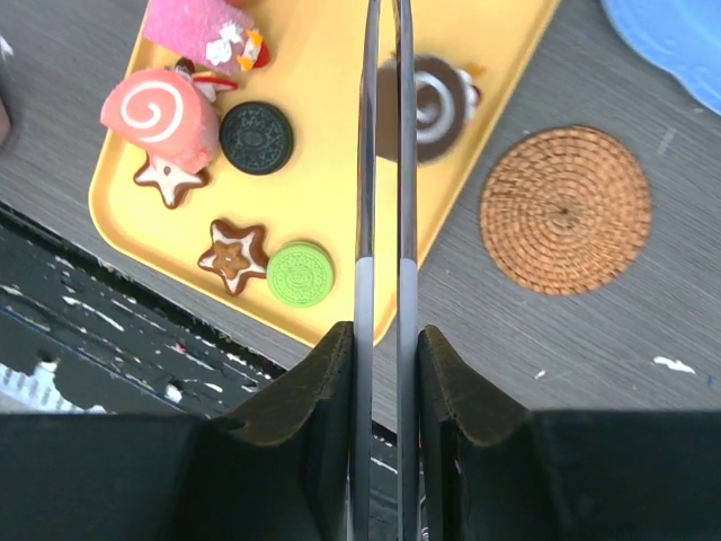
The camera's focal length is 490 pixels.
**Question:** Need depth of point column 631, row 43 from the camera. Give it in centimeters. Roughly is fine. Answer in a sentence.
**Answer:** The camera is separated from point column 631, row 43 by 26 centimeters.

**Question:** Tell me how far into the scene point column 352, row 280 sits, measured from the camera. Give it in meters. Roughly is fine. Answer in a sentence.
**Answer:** From the viewpoint of this photo, point column 352, row 280 is 0.34 meters away.

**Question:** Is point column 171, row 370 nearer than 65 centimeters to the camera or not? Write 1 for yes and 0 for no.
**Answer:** 1

